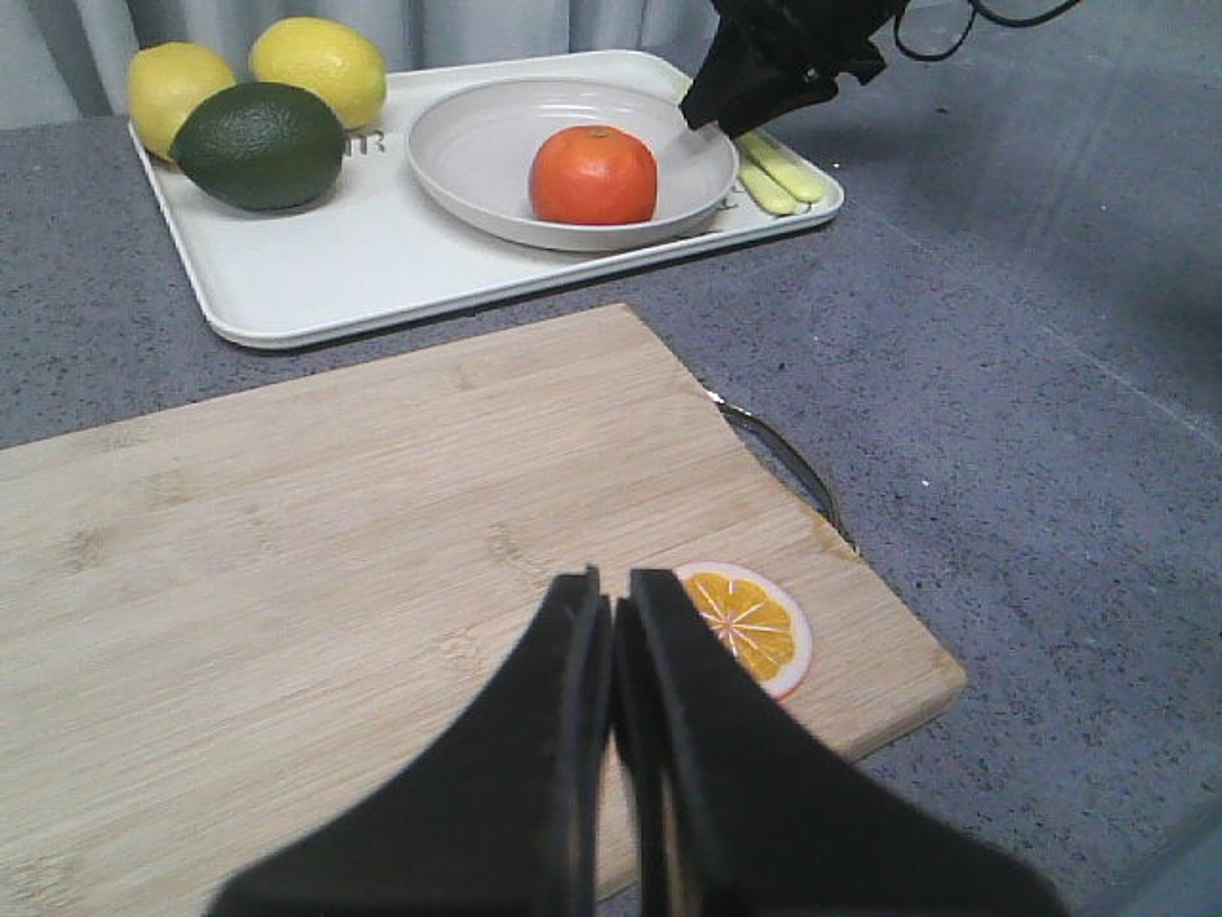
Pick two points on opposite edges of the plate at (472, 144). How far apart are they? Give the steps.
Actual size ~ 19.2 cm
Opposite edges: (408, 150), (733, 179)
Size in pixels = sqrt((733 - 408)**2 + (179 - 150)**2) = 326 px
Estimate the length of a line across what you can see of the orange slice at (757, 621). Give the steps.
Actual size ~ 5.1 cm
Opposite edges: (702, 562), (804, 670)
Size in pixels = sqrt((804 - 702)**2 + (670 - 562)**2) = 149 px
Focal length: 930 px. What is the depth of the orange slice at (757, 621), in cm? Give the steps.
Depth = focal length * actual size / size in pixels = 930 * 5.1 / 149 = 31.8 cm
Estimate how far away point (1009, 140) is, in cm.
69.9
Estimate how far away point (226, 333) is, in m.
0.424
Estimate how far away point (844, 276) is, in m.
0.534
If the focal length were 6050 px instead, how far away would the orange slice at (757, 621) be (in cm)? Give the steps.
Depth = focal length * actual size / size in pixels = 6050 * 5.1 / 149 = 207.1 cm
